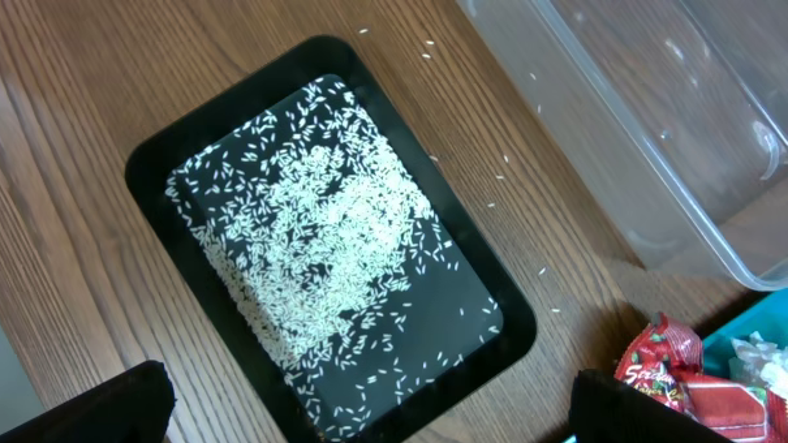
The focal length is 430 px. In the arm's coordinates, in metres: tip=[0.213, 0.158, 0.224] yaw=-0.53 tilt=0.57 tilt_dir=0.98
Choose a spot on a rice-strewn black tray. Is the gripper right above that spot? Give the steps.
Rice-strewn black tray: pixel (347, 412)
Where the gripper would land: (359, 312)
Error right in the image ≈ -0.008 m
Error up in the image ≈ -0.074 m
Image right, in the arm's axes = (cos(yaw), sin(yaw)) = (cos(-0.53), sin(-0.53)) = (0.863, -0.506)
Image up, in the arm's axes = (-sin(yaw), cos(yaw)) = (0.506, 0.863)
Move = error right · image right + error up · image up = -0.008 · (0.863, -0.506) + (-0.074) · (0.506, 0.863) = (-0.044, -0.060) m
Target = tip + move = (0.213, 0.158) + (-0.044, -0.060) = (0.169, 0.098) m
Length of the move = √((-0.044)² + (-0.060)²) = 0.074 m
Lined up (within 0.02 m)? 0.074 ≥ 0.02, so no
